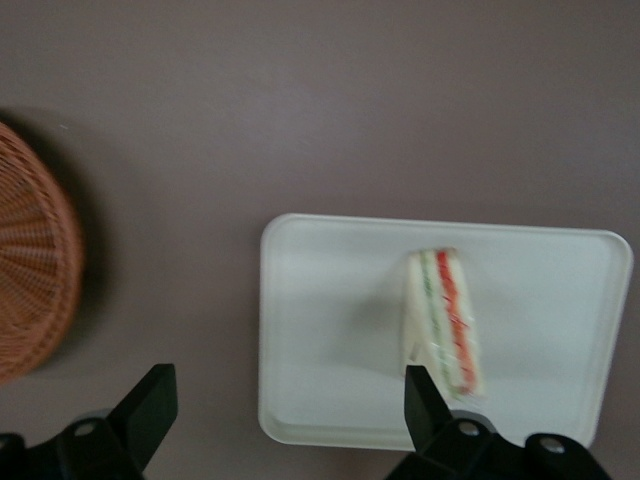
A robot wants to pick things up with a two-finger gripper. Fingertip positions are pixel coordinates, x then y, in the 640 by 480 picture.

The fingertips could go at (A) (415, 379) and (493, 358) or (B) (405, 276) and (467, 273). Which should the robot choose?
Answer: A

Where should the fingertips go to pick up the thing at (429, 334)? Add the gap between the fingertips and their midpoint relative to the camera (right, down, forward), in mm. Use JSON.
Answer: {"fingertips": [[415, 357], [483, 354]], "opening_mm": 61, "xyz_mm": [115, 101, 352]}

